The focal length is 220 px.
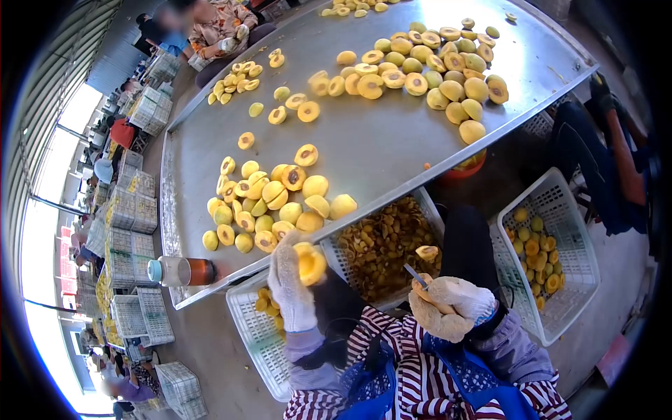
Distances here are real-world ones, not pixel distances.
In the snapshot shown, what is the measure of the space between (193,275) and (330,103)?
76.3cm

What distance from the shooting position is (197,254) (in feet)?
2.309

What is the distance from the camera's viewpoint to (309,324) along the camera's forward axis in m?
0.307

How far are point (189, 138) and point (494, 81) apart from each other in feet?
4.218

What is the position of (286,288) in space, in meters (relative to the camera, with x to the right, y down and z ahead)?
(-0.072, 0.119, 0.293)

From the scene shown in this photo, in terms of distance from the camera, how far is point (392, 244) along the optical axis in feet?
2.479

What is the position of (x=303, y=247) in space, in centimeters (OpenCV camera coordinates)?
(-5.0, 6.4, 33.4)

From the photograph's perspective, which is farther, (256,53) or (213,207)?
(256,53)

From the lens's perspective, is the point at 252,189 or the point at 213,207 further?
the point at 213,207

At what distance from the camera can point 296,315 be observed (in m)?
0.295

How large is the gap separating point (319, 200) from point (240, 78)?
2.536ft

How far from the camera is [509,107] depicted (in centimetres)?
41.5

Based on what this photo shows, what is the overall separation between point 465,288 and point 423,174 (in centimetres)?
28.8

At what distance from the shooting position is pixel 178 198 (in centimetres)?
82.9

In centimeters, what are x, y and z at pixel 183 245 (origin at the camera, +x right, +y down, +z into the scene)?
(-66.6, 16.9, 76.6)

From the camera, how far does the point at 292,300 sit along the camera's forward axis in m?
0.294

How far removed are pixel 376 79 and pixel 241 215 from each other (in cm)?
54.5

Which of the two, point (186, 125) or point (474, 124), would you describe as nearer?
point (474, 124)

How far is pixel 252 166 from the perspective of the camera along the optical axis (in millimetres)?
649

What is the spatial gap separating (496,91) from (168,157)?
60.12 inches

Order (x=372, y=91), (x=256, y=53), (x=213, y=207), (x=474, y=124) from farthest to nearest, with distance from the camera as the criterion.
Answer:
(x=256, y=53), (x=213, y=207), (x=372, y=91), (x=474, y=124)

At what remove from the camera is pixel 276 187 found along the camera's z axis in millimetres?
548

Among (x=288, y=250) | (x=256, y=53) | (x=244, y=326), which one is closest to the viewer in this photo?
(x=288, y=250)
